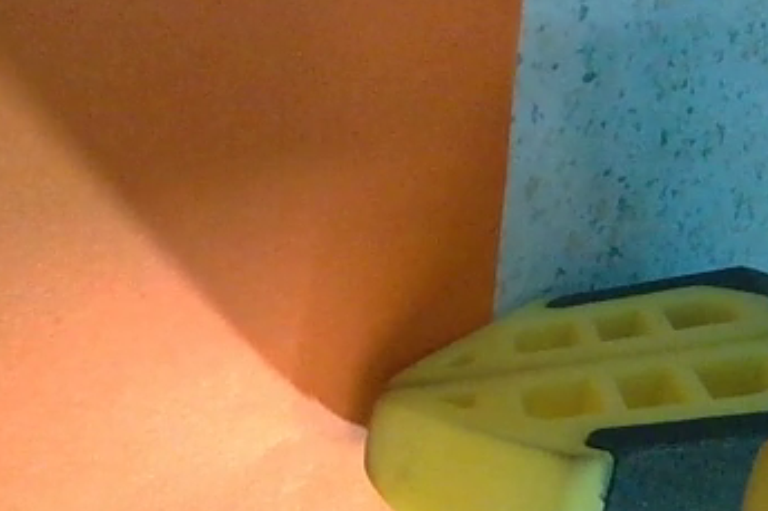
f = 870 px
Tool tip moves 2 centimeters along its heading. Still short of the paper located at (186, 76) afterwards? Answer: Yep.
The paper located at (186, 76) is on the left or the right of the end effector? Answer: Left.
